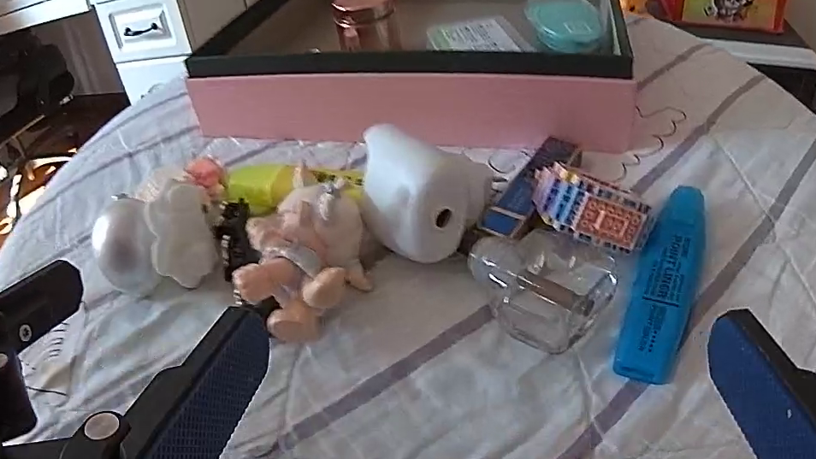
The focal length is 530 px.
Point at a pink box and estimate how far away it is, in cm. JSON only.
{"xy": [410, 100], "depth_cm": 29.6}
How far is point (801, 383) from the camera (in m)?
0.08
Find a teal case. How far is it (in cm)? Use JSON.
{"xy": [564, 20], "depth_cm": 36.4}
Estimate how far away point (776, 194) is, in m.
0.25
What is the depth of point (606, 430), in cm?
16.2
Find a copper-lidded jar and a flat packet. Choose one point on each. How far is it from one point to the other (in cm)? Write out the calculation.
Copper-lidded jar: at (364, 16), depth ≈ 35.6 cm
Flat packet: at (478, 33), depth ≈ 35.0 cm
Gap across the image ≈ 8.2 cm
Depth gap = 35.6 - 35.0 = 0.6 cm
Straight-line distance = sqrt(gap across the image^2 + depth gap^2) = sqrt(8.2^2 + 0.6^2) = 8.2 cm
